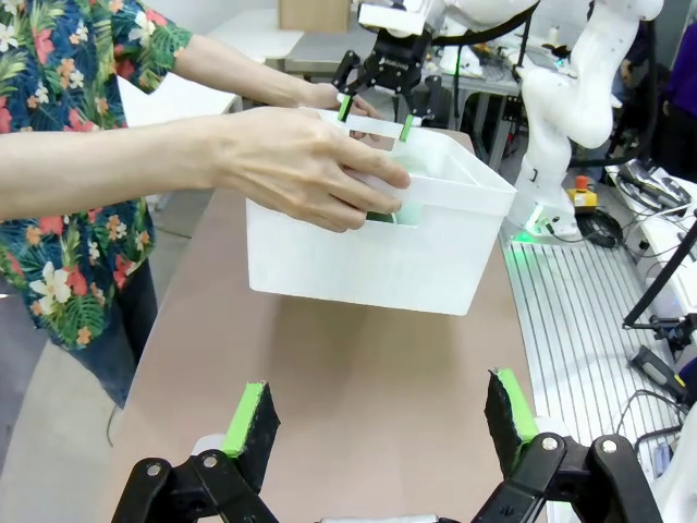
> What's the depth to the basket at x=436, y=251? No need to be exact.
40 cm
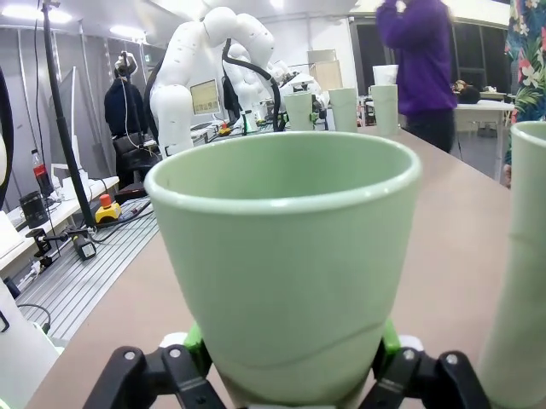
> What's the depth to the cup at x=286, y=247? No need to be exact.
6 cm
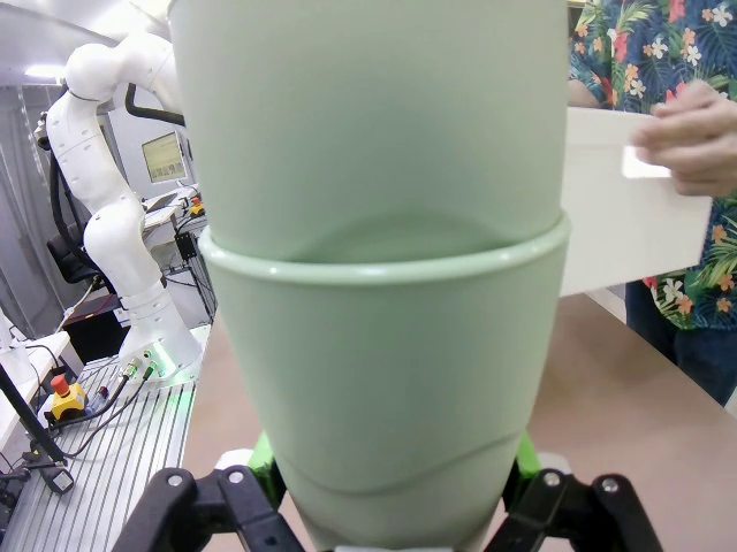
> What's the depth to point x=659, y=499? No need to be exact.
27 cm
